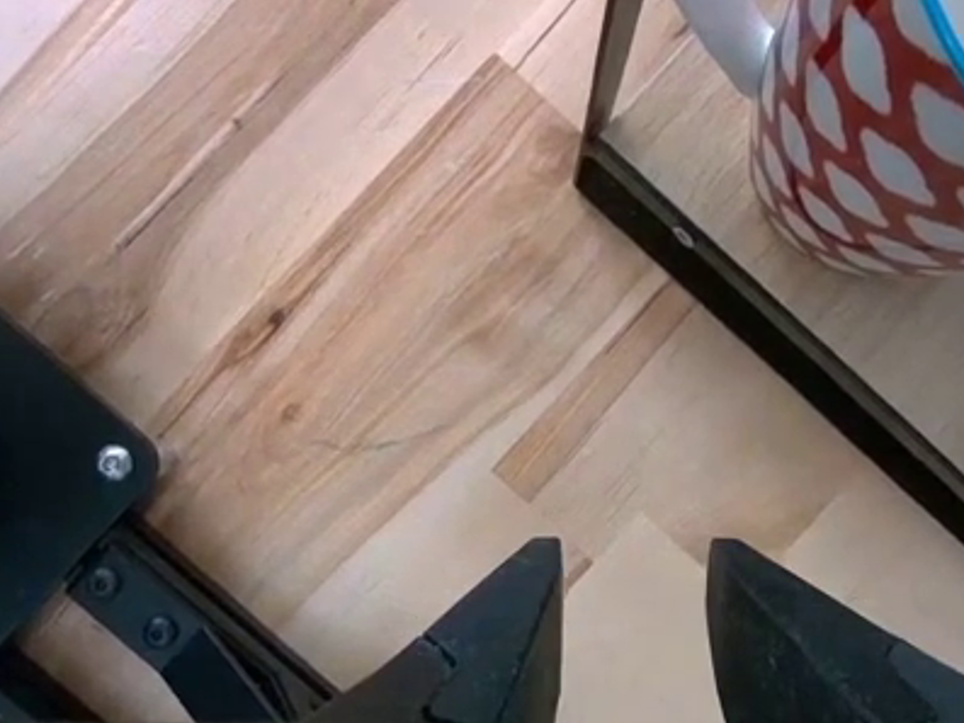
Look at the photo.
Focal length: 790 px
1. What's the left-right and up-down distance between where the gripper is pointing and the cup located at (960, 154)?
45 mm right and 55 mm up in the tool frame.
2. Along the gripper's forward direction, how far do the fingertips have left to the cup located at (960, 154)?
23 mm from the fingertips.
